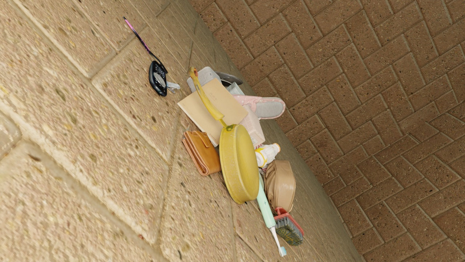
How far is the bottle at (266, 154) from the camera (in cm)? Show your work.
Opposite edges: (256, 160), (280, 146)
Physical size parallel to the image plane ≈ 8.9 cm
Size in the image = sqrt((280 - 256)^2 + (160 - 146)^2) = 28 px
Focal length ≈ 330 px
Distance = focal length * physical size / size in the image = 330 * 8.9 / 28 = 104.9 cm
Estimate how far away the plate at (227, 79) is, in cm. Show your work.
Opposite edges: (217, 75), (242, 81)
Physical size parallel to the image plane ≈ 9.6 cm
Size in the image = sqrt((242 - 217)^2 + (81 - 75)^2) = 26 px
Distance = focal length * physical size / size in the image = 330 * 9.6 / 26 = 121.8 cm
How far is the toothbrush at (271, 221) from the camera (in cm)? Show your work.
Opposite edges: (259, 177), (285, 255)
Physical size parallel to the image plane ≈ 22.1 cm
Size in the image = sqrt((285 - 259)^2 + (255 - 177)^2) = 82 px
Distance = focal length * physical size / size in the image = 330 * 22.1 / 82 = 88.9 cm
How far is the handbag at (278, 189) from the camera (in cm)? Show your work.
Opposite edges: (275, 160), (275, 213)
Physical size parallel to the image plane ≈ 17.4 cm
Size in the image = 213 - 160 = 53 px
Distance = focal length * physical size / size in the image = 330 * 17.4 / 53 = 108.3 cm
